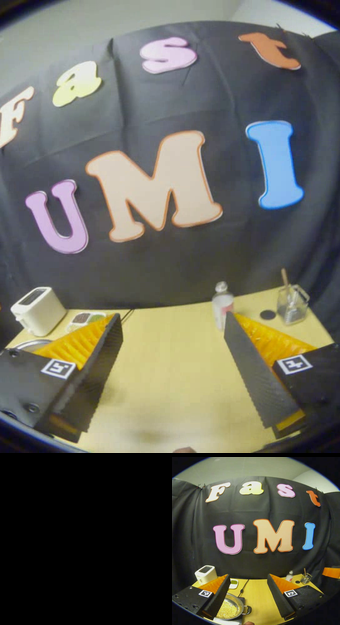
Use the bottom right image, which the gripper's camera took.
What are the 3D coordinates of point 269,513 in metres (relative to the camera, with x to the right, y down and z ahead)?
(0.115, -0.247, 0.557)

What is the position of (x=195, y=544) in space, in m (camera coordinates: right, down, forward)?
(-0.610, 0.033, 0.580)

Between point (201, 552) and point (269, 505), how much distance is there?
0.814 meters

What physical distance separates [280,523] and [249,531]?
0.256 meters

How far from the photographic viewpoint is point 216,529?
57.5 cm

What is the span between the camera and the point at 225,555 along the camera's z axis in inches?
23.78

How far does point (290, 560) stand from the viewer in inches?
24.80

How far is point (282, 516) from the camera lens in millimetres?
562

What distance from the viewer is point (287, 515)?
56.4cm

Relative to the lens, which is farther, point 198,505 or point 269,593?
point 198,505

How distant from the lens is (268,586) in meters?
0.536

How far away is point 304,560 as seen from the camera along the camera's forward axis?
2.121ft

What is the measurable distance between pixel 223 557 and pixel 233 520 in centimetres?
37.2

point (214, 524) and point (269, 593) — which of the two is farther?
point (214, 524)

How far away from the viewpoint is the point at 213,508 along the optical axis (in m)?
0.558

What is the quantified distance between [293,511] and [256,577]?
31.01 inches

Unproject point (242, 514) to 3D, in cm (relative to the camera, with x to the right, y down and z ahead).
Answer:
(-10.2, -24.7, 55.6)

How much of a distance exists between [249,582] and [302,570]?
1.925ft

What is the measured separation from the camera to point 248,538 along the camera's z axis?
1.911 feet

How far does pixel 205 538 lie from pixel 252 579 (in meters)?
0.648
